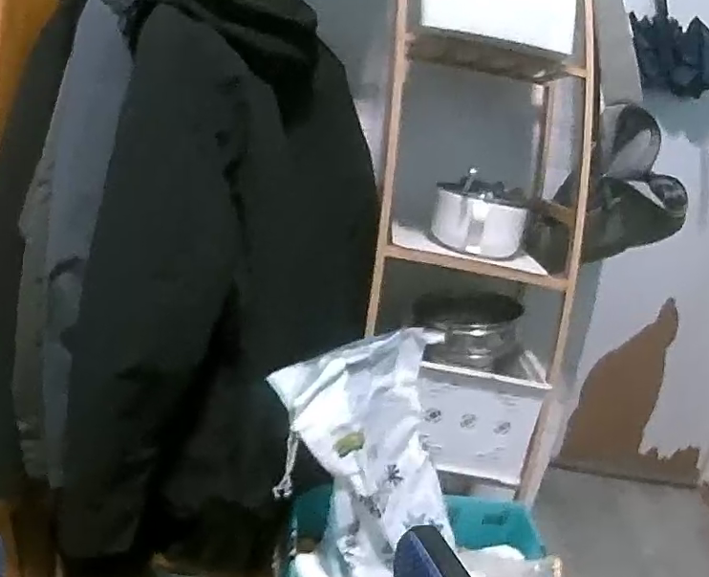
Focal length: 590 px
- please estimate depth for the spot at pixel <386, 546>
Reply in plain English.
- Looking through the camera, the spot at pixel <386, 546> is about 25.6 inches away.
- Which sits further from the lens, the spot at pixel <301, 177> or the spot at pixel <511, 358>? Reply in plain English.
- Of the pair the spot at pixel <511, 358> and the spot at pixel <301, 177>, the one farther out is the spot at pixel <511, 358>.
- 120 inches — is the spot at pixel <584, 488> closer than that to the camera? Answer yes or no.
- yes
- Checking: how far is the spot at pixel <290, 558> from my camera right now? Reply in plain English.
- The spot at pixel <290, 558> is at a depth of 25.4 inches.
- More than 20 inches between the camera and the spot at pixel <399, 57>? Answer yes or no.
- yes
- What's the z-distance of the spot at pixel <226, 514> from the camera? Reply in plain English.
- In this image, the depth of the spot at pixel <226, 514> is roughly 28.4 inches.
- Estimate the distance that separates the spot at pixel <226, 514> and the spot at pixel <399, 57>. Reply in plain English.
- Measured in 3D, the distance from the spot at pixel <226, 514> to the spot at pixel <399, 57> is 26.7 inches.
